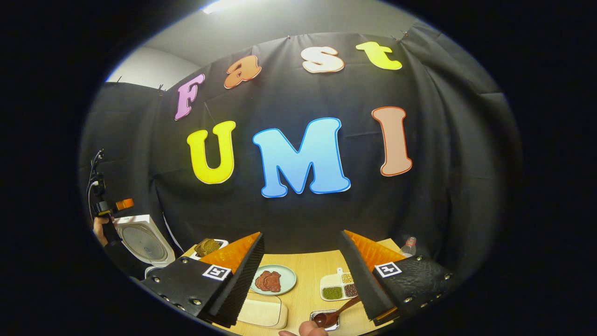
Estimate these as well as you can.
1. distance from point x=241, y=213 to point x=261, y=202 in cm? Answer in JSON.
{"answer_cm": 12.4}
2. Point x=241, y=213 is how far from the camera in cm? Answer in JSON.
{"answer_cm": 61.1}
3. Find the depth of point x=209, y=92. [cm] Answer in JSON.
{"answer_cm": 57.9}
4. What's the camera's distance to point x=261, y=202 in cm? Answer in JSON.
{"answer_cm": 59.1}
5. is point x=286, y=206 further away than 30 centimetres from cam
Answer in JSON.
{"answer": true}
